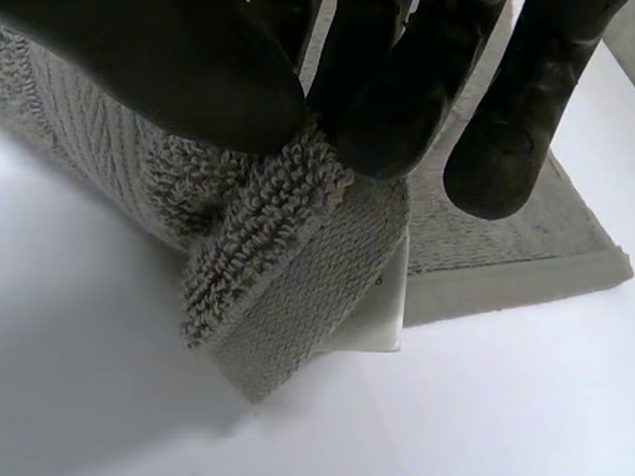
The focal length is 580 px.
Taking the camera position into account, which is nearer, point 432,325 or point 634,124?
point 432,325

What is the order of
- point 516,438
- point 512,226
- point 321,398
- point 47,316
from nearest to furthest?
point 47,316
point 321,398
point 516,438
point 512,226

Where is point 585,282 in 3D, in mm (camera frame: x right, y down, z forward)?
(148, 25, 322)

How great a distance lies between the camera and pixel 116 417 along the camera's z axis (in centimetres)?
14.4

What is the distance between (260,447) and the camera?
0.164m

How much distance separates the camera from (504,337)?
10.17 inches

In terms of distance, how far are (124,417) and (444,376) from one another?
0.125 meters

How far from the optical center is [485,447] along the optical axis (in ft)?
0.716

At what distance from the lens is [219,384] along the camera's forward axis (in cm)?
16.5

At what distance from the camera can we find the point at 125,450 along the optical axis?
0.465 ft

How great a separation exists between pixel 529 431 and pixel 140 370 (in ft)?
0.536

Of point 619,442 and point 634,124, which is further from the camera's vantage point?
point 634,124

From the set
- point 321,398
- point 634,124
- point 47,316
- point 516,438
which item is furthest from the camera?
point 634,124

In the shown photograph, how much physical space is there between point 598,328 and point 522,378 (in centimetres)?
8.5

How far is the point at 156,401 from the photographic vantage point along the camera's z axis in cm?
15.2

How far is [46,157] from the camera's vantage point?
0.544ft

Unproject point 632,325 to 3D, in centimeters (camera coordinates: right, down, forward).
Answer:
(18.0, 5.0, 33.3)

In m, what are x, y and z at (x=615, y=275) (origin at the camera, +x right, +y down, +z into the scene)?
(0.178, 0.022, 0.348)

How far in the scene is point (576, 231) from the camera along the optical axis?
343 millimetres

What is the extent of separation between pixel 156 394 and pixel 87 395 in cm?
1.8

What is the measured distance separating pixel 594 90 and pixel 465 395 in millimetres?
407

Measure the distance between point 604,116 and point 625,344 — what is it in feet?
0.849

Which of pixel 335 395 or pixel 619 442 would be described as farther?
pixel 619 442
